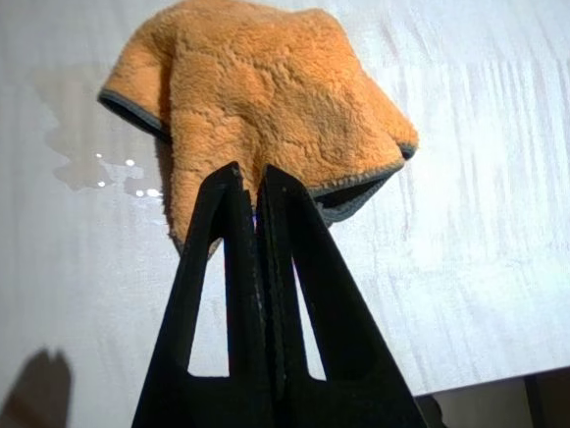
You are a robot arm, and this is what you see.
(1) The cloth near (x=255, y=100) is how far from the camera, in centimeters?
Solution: ~31 centimeters.
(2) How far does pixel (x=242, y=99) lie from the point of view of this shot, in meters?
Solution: ~0.31 meters.
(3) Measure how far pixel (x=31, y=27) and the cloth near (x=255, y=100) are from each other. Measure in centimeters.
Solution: ~14 centimeters.
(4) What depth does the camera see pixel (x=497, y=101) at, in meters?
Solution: ~0.44 meters.
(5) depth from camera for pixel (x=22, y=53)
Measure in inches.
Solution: ~13 inches.
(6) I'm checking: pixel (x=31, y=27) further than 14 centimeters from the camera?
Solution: Yes.
